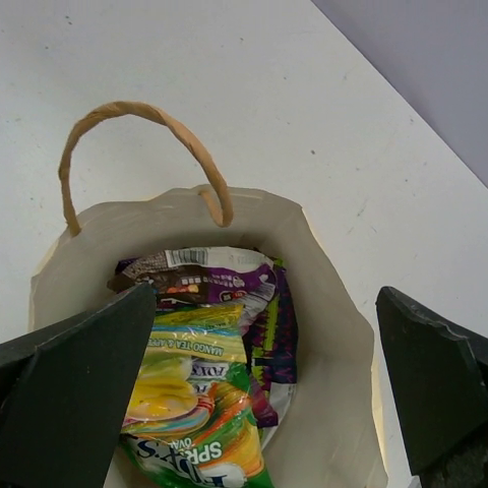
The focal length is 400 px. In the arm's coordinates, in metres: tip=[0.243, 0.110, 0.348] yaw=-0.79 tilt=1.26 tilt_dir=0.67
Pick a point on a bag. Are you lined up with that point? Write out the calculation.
Bag: pixel (323, 446)
Where the gripper would land if lowered vertically: (208, 340)
Offset right in the image ≈ 0.084 m
Offset up in the image ≈ -0.067 m
Image right, in the arm's axes = (cos(yaw), sin(yaw)) = (cos(-0.79), sin(-0.79)) = (0.704, -0.710)
Image up, in the arm's axes = (-sin(yaw), cos(yaw)) = (0.710, 0.704)
Move = offset right * image right + offset up * image up = 0.084 * (0.704, -0.710) + (-0.067) * (0.710, 0.704) = (0.012, -0.107) m
New position = tip + move = (0.243, 0.110) + (0.012, -0.107) = (0.255, 0.003) m
Distance to move = sqrt(0.012^2 + (-0.107)^2) = 0.108 m
Lined up (within 0.02 m)? 0.108 >= 0.02, so no
